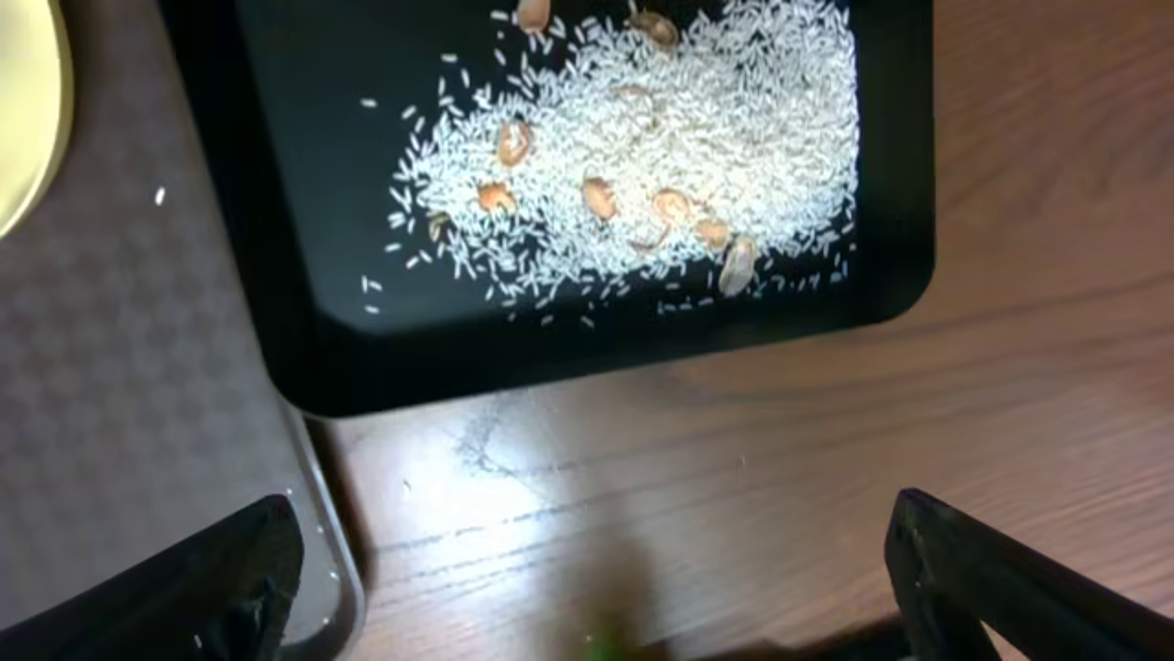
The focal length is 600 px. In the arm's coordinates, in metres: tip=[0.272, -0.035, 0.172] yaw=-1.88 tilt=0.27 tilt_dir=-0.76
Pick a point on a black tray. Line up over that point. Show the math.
Black tray: pixel (283, 57)
Spot straight below the gripper: (537, 328)
Offset right in the picture ≈ -0.101 m
Offset up in the picture ≈ 0.114 m
Picture right, in the arm's axes = (cos(yaw), sin(yaw)) = (cos(-1.88), sin(-1.88)) = (-0.304, -0.953)
Picture up, in the arm's axes = (-sin(yaw), cos(yaw)) = (0.953, -0.304)
Move = offset right × picture right + offset up × picture up = -0.101 × (-0.304, -0.953) + 0.114 × (0.953, -0.304) = (0.139, 0.062) m
Goal = tip + move = (0.272, -0.035) + (0.139, 0.062) = (0.411, 0.027) m
Distance to move = √(0.139² + 0.062²) = 0.152 m
Lined up before the move (within 0.02 m)? 0.152 ≥ 0.02, so no
